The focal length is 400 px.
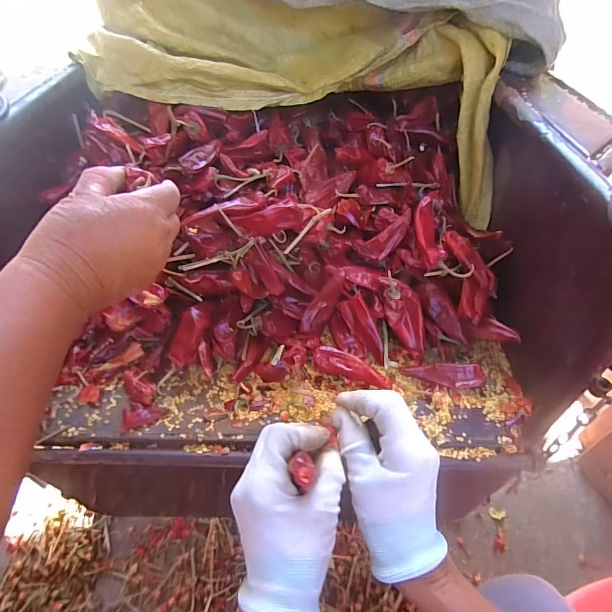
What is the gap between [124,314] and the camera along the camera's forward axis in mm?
442

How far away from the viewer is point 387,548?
0.278 meters

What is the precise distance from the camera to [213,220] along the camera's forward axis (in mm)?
451

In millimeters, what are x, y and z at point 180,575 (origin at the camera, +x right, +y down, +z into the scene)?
(-215, 462, 681)

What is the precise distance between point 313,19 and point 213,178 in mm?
292

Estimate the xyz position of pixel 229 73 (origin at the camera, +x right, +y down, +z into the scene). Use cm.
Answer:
(-8.9, -27.1, 46.4)

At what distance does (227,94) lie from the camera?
492 millimetres

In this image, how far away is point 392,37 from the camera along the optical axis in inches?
19.86

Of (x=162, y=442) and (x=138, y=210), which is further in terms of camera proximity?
(x=162, y=442)

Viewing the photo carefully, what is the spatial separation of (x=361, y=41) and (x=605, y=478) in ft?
2.859

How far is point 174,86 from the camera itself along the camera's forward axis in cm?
47.3

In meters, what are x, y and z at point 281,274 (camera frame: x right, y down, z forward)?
(-0.029, -0.037, 0.467)

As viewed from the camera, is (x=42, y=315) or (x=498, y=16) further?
(x=498, y=16)

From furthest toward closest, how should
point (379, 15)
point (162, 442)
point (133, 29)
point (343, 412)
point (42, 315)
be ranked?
point (379, 15) > point (133, 29) > point (162, 442) > point (343, 412) > point (42, 315)

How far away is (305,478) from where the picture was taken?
0.881ft

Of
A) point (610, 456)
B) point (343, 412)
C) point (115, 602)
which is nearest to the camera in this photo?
point (343, 412)

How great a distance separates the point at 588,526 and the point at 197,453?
79.2 cm

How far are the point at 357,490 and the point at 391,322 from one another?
0.206m

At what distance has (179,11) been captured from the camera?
0.489 m

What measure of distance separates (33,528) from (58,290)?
715 mm

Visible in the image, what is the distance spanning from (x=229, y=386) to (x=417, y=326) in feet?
0.717

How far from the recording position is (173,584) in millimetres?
676

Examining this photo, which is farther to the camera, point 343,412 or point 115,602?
point 115,602
